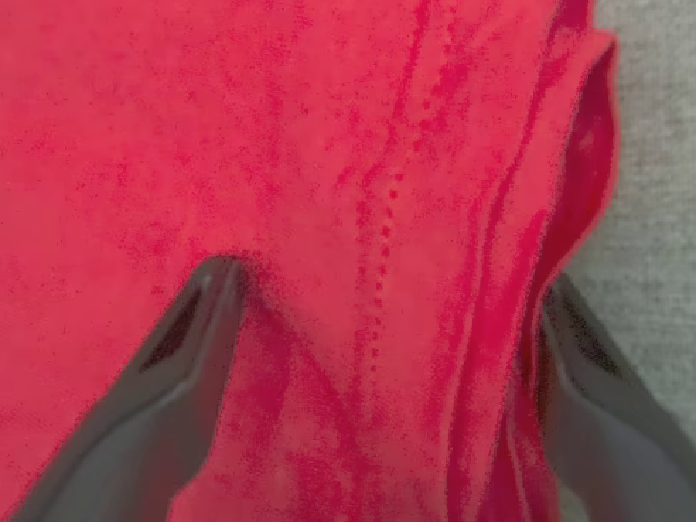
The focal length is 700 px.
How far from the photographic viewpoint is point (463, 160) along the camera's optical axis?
0.091 metres

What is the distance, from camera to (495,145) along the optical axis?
89mm

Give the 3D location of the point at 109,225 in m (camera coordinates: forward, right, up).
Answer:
(0.118, -0.041, 0.006)

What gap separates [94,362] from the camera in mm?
123

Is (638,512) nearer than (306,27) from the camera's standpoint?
Yes

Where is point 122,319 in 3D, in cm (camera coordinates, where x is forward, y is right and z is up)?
(11.9, -3.9, -1.0)

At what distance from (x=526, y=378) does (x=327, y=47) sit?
0.175 feet

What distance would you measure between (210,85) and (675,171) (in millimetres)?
67

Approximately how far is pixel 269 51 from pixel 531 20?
38 mm

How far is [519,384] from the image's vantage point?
3.69 inches

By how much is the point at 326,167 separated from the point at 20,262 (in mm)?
65

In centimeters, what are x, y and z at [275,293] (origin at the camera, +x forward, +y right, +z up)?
(10.6, -1.1, -0.5)

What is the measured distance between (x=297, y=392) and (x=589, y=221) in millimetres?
50

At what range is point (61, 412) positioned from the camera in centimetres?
12.9

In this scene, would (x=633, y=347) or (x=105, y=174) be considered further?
(x=105, y=174)

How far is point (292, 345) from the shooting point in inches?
4.21

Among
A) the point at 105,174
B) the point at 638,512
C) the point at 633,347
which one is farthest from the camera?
the point at 105,174

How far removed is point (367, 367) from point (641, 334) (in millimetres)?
37

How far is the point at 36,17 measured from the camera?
0.116 metres

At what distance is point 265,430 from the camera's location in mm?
111

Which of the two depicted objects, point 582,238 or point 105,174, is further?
point 105,174

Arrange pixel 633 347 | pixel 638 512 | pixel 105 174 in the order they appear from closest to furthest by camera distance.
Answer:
pixel 638 512, pixel 633 347, pixel 105 174

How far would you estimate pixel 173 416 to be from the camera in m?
0.080
